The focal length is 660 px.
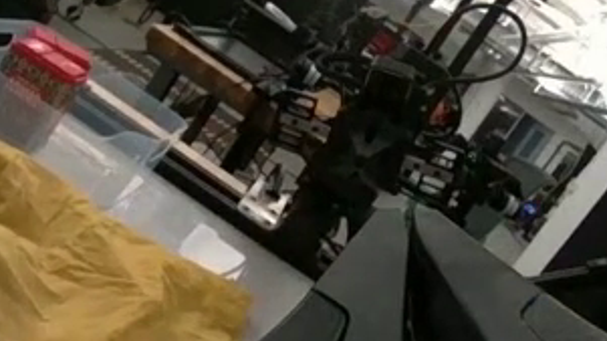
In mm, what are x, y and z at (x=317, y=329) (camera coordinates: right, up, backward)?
(2, -16, -66)

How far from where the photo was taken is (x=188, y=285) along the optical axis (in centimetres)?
54.0

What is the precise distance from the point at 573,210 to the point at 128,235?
4.005 meters

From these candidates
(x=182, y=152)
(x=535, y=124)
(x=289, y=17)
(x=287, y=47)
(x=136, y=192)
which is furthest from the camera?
(x=535, y=124)

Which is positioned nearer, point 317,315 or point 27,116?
point 317,315

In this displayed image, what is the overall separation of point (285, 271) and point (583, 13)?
14.282 ft

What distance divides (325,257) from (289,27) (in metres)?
2.373

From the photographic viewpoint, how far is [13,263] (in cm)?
41.4

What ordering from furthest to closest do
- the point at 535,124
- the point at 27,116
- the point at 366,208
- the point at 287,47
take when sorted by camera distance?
the point at 535,124
the point at 287,47
the point at 366,208
the point at 27,116

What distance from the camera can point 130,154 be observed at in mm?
719

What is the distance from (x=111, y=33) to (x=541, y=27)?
3162 mm

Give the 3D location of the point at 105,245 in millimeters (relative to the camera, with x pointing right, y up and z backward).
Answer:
(-146, -55, -502)

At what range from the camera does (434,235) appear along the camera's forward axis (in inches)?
3.62

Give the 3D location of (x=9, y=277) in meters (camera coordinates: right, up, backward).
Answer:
(-0.174, -0.063, -0.405)

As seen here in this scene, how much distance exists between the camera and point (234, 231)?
766mm

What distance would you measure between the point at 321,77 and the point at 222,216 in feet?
3.054

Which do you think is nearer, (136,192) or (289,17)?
(136,192)

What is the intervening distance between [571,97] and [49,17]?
342.3cm

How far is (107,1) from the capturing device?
500.2 centimetres

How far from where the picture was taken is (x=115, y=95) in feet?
2.551

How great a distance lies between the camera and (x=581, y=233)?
12.593ft

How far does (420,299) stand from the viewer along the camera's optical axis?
90mm

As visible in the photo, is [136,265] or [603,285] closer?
[136,265]
